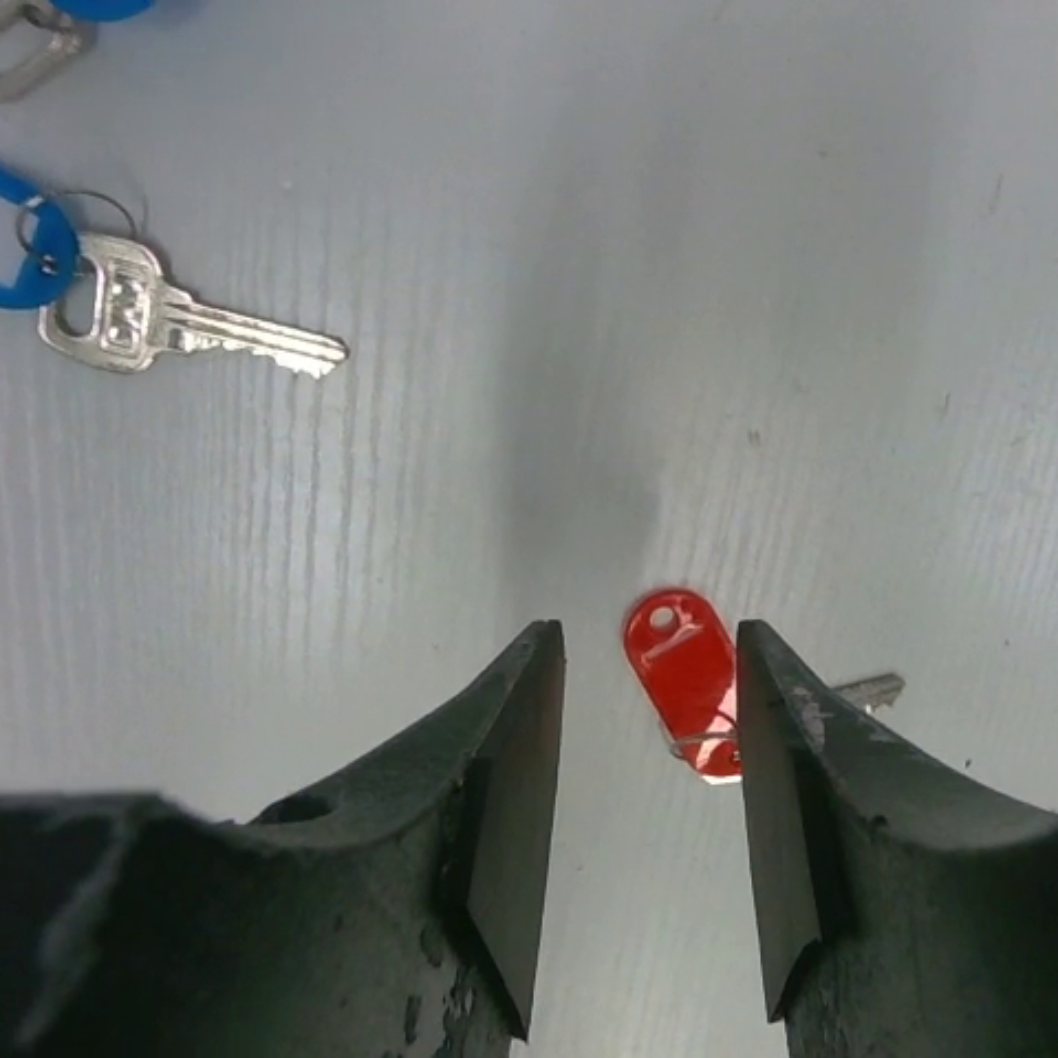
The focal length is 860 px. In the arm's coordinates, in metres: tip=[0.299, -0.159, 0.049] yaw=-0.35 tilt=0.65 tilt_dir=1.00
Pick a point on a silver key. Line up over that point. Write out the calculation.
Silver key: pixel (148, 318)
Spot straight below the gripper: (617, 571)
Error right in the picture ≈ -0.087 m
Error up in the picture ≈ 0.054 m
Picture right, in the arm's axes = (cos(yaw), sin(yaw)) = (cos(-0.35), sin(-0.35)) = (0.939, -0.343)
Picture up, in the arm's axes = (-sin(yaw), cos(yaw)) = (0.343, 0.939)
Move = error right × picture right + error up × picture up = -0.087 × (0.939, -0.343) + 0.054 × (0.343, 0.939) = (-0.063, 0.081) m
Goal = tip + move = (0.299, -0.159) + (-0.063, 0.081) = (0.236, -0.078) m
Length of the move = √((-0.063)² + 0.081²) = 0.103 m
Lined up to begin with (within 0.02 m)? 0.103 ≥ 0.02, so no
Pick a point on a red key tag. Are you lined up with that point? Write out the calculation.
Red key tag: pixel (677, 640)
Spot straight below the gripper: (617, 571)
Error right in the picture ≈ 0.013 m
Error up in the picture ≈ -0.016 m
Picture right, in the arm's axes = (cos(yaw), sin(yaw)) = (cos(-0.35), sin(-0.35)) = (0.939, -0.343)
Picture up, in the arm's axes = (-sin(yaw), cos(yaw)) = (0.343, 0.939)
Move = error right × picture right + error up × picture up = 0.013 × (0.939, -0.343) + (-0.016) × (0.343, 0.939) = (0.007, -0.019) m
Goal = tip + move = (0.299, -0.159) + (0.007, -0.019) = (0.306, -0.178) m
Length of the move = √(0.007² + (-0.019)²) = 0.02025 m
Lined up (within 0.02 m)? 0.02025 ≥ 0.02, so no
